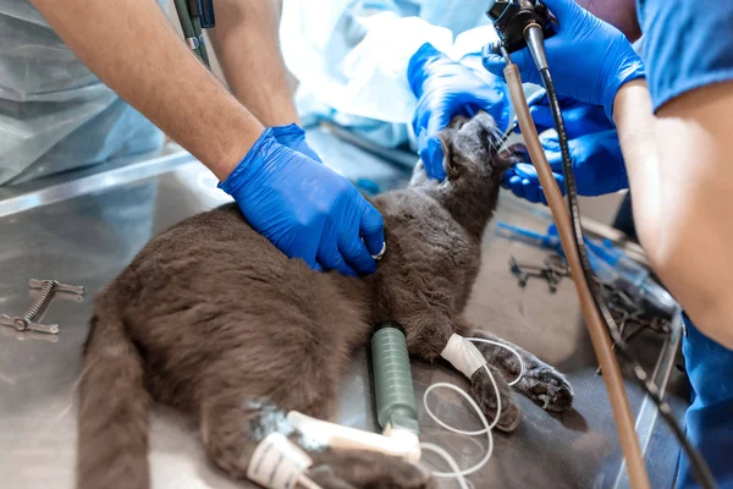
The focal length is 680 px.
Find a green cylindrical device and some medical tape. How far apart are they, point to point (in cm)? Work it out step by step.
Green cylindrical device: at (393, 378), depth ≈ 55.9 cm
Medical tape: at (463, 355), depth ≈ 62.5 cm
Offset across the image ≈ 6.7 cm
Depth offset = 62.5 - 55.9 = 6.6 cm
Straight-line distance = √(offset across the image² + depth offset²) = √(6.7² + 6.6²) = 9.4 cm
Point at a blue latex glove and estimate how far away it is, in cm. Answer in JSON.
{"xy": [306, 208], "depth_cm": 62.4}
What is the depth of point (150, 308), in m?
0.523
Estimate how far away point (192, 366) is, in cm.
50.9
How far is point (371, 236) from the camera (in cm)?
68.0
